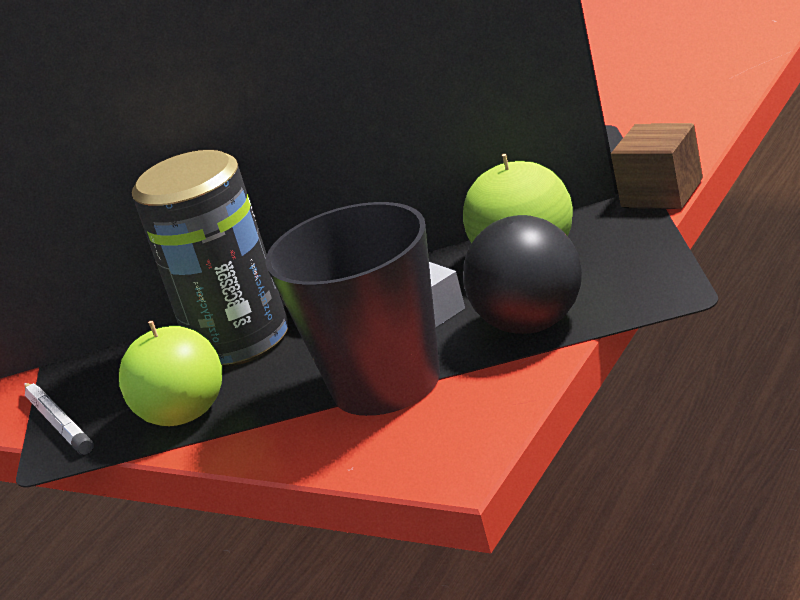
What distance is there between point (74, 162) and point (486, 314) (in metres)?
0.28

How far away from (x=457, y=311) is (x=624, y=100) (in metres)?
0.30

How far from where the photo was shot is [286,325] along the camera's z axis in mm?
995

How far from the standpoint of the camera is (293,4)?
0.96 m

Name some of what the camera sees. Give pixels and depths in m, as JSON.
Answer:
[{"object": "pencil", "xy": [59, 419], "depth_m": 0.954}, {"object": "cup", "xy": [365, 311], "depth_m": 0.846}]

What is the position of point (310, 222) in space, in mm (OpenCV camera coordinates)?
(-52, -45, 908)

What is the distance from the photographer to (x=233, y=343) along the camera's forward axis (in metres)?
0.97

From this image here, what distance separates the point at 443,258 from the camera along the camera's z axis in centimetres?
103.7

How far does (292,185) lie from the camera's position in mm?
1013

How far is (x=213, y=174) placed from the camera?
93.2 centimetres

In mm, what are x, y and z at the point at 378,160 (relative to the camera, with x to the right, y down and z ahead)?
(-14, -90, 1015)

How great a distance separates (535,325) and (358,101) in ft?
0.65

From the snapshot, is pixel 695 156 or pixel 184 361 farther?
pixel 695 156

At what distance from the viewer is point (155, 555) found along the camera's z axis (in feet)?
7.51

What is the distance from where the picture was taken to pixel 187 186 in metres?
0.93

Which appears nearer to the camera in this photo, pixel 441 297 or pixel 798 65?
pixel 441 297

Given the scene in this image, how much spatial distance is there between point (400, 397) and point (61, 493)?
171.6 centimetres

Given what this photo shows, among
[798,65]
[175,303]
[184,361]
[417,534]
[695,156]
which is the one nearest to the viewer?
[417,534]
